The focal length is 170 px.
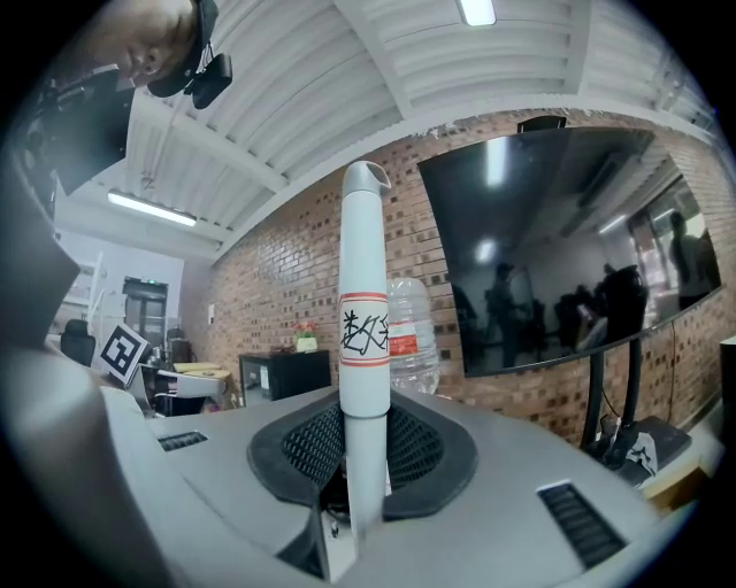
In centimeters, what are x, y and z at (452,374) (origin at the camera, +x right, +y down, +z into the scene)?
(40.8, 38.7, 75.8)

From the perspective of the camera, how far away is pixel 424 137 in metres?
0.992

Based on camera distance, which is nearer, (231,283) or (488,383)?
(488,383)

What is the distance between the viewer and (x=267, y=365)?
2.408 feet

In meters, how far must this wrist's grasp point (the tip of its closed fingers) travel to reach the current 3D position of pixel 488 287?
0.448

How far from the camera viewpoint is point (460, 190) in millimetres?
464

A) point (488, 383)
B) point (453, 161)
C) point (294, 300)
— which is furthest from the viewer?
point (294, 300)

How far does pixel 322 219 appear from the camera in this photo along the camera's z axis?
4.296ft

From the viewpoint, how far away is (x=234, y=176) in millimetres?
1553

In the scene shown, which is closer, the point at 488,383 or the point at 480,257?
the point at 480,257

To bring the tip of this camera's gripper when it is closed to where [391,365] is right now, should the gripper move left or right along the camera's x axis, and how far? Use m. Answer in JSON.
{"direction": "right", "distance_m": 0.079}

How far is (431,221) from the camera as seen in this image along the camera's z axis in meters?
0.907

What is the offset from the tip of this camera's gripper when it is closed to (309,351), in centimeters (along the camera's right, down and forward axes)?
(-33.3, 27.3, 84.4)

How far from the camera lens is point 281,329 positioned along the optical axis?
1371 mm

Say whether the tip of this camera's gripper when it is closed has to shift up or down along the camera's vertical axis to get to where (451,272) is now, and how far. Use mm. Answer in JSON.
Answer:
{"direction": "up", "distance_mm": 118}

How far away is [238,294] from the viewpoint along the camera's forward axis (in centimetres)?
186.0

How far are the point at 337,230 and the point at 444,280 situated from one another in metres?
0.826

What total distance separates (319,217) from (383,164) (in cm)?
65.5

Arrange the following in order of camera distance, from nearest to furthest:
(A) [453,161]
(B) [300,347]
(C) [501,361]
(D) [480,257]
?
1. (C) [501,361]
2. (D) [480,257]
3. (A) [453,161]
4. (B) [300,347]

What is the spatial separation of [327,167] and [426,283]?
145.1cm

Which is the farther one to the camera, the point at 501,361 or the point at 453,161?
the point at 453,161

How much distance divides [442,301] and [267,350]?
4.981 feet

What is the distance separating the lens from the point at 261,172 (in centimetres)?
151.6

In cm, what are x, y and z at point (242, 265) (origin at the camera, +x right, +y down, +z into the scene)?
(-161.0, -38.0, 191.2)

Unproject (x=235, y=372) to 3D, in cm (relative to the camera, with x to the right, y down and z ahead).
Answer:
(-165.3, 95.4, 173.9)

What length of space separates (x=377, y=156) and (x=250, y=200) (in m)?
1.939

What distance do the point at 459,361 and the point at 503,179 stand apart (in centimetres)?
76.3
